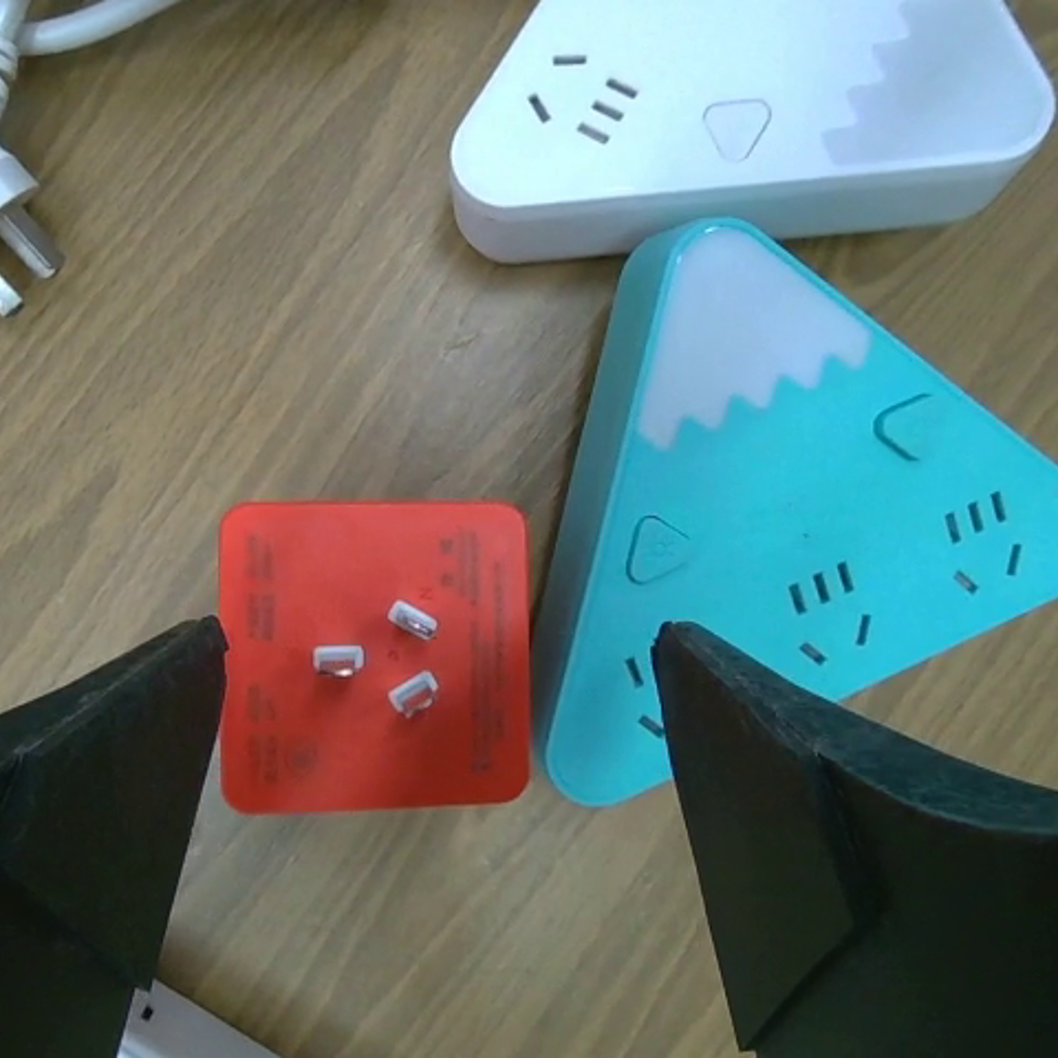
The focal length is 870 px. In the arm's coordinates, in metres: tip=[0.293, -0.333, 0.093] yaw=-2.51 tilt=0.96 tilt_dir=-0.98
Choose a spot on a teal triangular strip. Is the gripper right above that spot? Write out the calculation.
Teal triangular strip: pixel (821, 552)
Going straight down, the gripper lands at: (438, 631)
Offset right in the picture: about 0.088 m
Offset up in the picture: about 0.016 m
Picture right, in the arm's axes = (cos(yaw), sin(yaw)) = (cos(-2.51), sin(-2.51)) = (-0.807, -0.590)
Picture up, in the arm's axes = (-sin(yaw), cos(yaw)) = (0.590, -0.807)
Move = offset right * picture right + offset up * picture up = 0.088 * (-0.807, -0.590) + 0.016 * (0.590, -0.807) = (-0.062, -0.065) m
New position = tip + move = (0.293, -0.333) + (-0.062, -0.065) = (0.231, -0.398) m
Length of the move = sqrt((-0.062)^2 + (-0.065)^2) = 0.090 m
Lined up (within 0.02 m)? 0.090 >= 0.02, so no
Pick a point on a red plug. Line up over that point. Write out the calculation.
Red plug: pixel (375, 657)
Going straight down, the gripper lands at: (438, 631)
Offset right in the picture: about -0.012 m
Offset up in the picture: about -0.005 m
Picture right, in the arm's axes = (cos(yaw), sin(yaw)) = (cos(-2.51), sin(-2.51)) = (-0.807, -0.590)
Picture up, in the arm's axes = (-sin(yaw), cos(yaw)) = (0.590, -0.807)
Move = offset right * picture right + offset up * picture up = -0.012 * (-0.807, -0.590) + (-0.005) * (0.590, -0.807) = (0.007, 0.011) m
New position = tip + move = (0.293, -0.333) + (0.007, 0.011) = (0.300, -0.322) m
Length of the move = sqrt(0.007^2 + 0.011^2) = 0.013 m
Lined up before the move (within 0.02 m)? 0.013 < 0.02, so yes
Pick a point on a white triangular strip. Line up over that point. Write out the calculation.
White triangular strip: pixel (754, 111)
Going straight down, the gripper lands at: (438, 631)
Offset right in the picture: about 0.072 m
Offset up in the picture: about 0.116 m
Picture right, in the arm's axes = (cos(yaw), sin(yaw)) = (cos(-2.51), sin(-2.51)) = (-0.807, -0.590)
Picture up, in the arm's axes = (-sin(yaw), cos(yaw)) = (0.590, -0.807)
Move = offset right * picture right + offset up * picture up = 0.072 * (-0.807, -0.590) + 0.116 * (0.590, -0.807) = (0.010, -0.136) m
New position = tip + move = (0.293, -0.333) + (0.010, -0.136) = (0.303, -0.469) m
Length of the move = sqrt(0.010^2 + (-0.136)^2) = 0.136 m
Lined up before the move (within 0.02 m)? 0.136 >= 0.02, so no
